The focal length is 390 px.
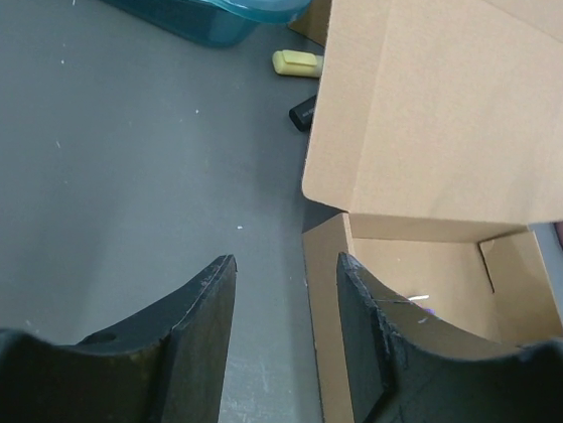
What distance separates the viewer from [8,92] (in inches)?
10.51

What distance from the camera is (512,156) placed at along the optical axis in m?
0.382

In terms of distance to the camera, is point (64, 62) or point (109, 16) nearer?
point (64, 62)

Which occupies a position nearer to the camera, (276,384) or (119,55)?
(276,384)

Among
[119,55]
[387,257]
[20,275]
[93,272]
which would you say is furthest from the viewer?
[387,257]

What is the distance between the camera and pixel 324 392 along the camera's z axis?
306 millimetres

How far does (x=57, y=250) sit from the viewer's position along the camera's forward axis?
0.826 ft

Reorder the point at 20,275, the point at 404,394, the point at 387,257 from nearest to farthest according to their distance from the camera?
the point at 404,394, the point at 20,275, the point at 387,257

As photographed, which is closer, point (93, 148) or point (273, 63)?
point (93, 148)

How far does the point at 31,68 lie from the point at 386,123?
26.2cm

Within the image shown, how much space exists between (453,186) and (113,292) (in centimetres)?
29.1

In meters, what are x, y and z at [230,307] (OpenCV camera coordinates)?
(-0.018, 0.034, 0.138)

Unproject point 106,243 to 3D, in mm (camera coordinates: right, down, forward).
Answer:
(-120, 22, 268)

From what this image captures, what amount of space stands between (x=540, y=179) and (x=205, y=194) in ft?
1.130

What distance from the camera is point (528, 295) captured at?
414 millimetres

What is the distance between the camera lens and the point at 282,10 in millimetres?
306

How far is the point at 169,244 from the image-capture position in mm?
289

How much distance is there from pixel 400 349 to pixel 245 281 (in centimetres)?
24.9

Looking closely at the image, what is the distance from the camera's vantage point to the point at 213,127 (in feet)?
1.112

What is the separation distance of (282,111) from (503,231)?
10.56 inches

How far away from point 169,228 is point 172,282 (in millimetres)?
40

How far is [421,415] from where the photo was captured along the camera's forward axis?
0.195 feet

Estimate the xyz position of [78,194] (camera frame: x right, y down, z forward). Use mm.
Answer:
(-140, -11, 268)
